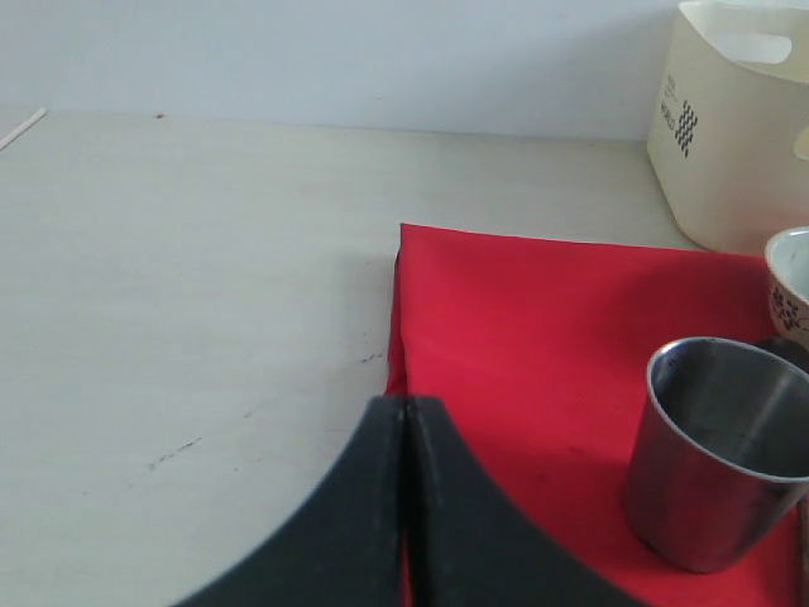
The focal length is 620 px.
### Teleop question: on the wrist feed, do I drive up or down to aim at the cup?
down

### What lateral offset separates the cup from the gripper's fingertips in metres? A rough figure will do.
right 0.11 m

